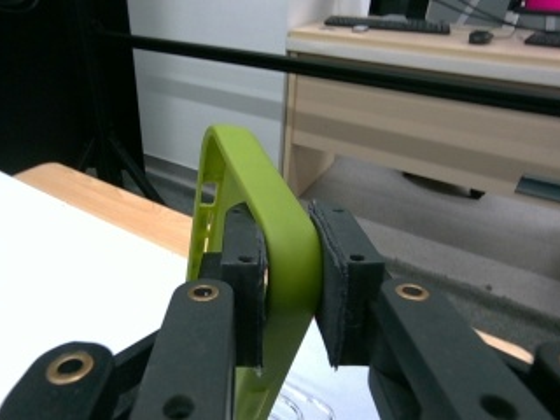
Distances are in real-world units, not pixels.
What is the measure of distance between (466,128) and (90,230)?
1130 mm

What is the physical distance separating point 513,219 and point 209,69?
1.487 meters

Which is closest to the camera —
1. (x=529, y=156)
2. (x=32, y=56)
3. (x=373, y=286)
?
(x=373, y=286)

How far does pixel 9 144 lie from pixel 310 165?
124.5cm

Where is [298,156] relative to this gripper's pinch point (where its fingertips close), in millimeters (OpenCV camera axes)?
(75, -236, 1523)

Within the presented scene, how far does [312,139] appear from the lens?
4.881 feet

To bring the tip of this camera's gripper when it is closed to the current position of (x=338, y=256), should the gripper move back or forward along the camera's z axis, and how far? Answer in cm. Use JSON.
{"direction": "back", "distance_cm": 4.4}

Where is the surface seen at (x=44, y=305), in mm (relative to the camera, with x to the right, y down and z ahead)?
(-245, 99, 375)

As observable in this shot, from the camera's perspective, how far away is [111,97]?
1.471 metres

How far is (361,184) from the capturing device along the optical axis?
196.8 cm

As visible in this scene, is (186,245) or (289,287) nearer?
(289,287)

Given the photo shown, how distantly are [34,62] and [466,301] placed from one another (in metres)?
1.738

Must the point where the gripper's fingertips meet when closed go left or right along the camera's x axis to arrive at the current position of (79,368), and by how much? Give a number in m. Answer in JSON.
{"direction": "left", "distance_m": 0.032}

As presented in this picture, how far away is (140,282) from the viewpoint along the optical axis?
0.413 m

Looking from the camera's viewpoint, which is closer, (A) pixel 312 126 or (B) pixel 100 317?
(B) pixel 100 317

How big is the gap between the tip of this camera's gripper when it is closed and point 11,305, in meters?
0.391

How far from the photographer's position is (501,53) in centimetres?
107.5

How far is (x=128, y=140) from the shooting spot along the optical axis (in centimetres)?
155.6

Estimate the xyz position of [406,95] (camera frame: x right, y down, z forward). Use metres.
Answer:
(0.402, -0.366, 1.244)

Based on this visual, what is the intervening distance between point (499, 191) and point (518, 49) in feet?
1.366

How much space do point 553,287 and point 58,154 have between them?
1.958 metres

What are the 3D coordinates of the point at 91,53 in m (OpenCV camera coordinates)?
(-0.701, -0.584, 1.356)

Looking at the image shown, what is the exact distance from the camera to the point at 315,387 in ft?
1.071

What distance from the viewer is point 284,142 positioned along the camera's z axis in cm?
152.3

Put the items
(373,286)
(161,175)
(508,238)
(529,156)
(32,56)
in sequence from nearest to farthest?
(373,286), (529,156), (32,56), (508,238), (161,175)

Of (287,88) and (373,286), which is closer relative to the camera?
(373,286)

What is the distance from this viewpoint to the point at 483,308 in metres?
1.313
